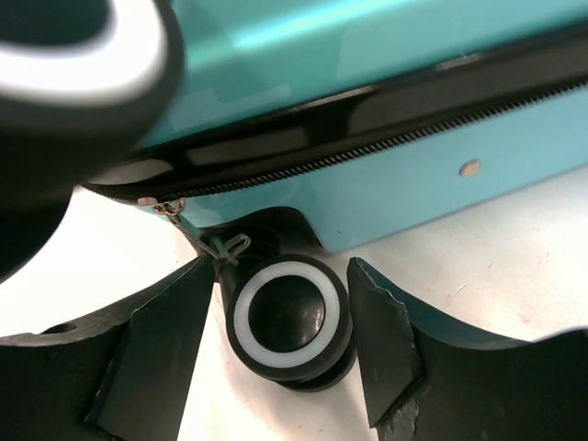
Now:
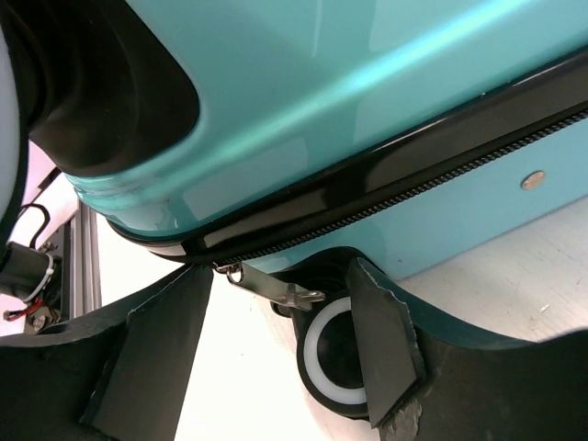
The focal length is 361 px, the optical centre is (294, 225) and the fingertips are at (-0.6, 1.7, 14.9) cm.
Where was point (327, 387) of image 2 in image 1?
[256, 350]
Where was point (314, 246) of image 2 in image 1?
[259, 201]
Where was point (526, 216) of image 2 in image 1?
[456, 204]
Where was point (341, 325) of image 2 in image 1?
[274, 288]
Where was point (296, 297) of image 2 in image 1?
[230, 253]
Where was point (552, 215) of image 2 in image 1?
[475, 207]
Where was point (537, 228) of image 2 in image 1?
[461, 217]
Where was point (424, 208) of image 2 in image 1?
[372, 177]
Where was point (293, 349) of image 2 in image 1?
[218, 307]
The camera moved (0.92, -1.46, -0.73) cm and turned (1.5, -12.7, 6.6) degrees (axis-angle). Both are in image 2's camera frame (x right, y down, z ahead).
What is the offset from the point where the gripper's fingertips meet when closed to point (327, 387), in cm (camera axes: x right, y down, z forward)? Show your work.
Match in image 1: (256, 350)
Lens distortion: small
Corrected for the turn = (256, 350) rotated by (-1.5, 12.7, -6.6) degrees = (352, 360)
Shift in y = 360 - 387 = -27 px
Pixels from centre = 360 - 225 = 135 px
Depth = (focal length × move down - pixels from centre × move ahead) / shift = (361 × (-1.46) - 135 × (-0.73)) / (-27) = (-527.06 - (-98.55)) / (-27) = -428.51 / (-27) = 15.9 cm
Right of the camera = (x - centre x) × depth / focal length = (327 - 294) × 15.9 / 361 = 1.5 cm
Down from the camera = (y - centre y) × depth / focal length = (387 - 225) × 15.9 / 361 = 7.1 cm
Offset = (right, down, depth) - fingertips = (1.5, 7.1, 15.9) - (-0.6, 1.7, 14.9) = (2.1, 5.4, 1.0) cm
Between the fingers? no
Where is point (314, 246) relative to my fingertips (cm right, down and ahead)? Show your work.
Match in image 1: (259, 201)
Lens distortion: small
Corrected for the turn = (259, 201) rotated by (-1.5, 12.7, -6.6) degrees = (337, 210)
Shift in y = 210 - 246 = -36 px
Pixels from centre = 210 - 225 = -15 px
Depth = (focal length × move down - pixels from centre × move ahead) / shift = (361 × (-1.46) - (-15) × (-0.73)) / (-36) = (-527.06 - 10.95) / (-36) = -538.01 / (-36) = 14.9 cm
Right of the camera = (x - centre x) × depth / focal length = (314 - 294) × 14.9 / 361 = 0.8 cm
Down from the camera = (y - centre y) × depth / focal length = (246 - 225) × 14.9 / 361 = 0.9 cm
Offset = (right, down, depth) - fingertips = (0.8, 0.9, 14.9) - (-0.6, 1.7, 14.9) = (1.4, -0.8, 0.0) cm
Between the fingers? maybe
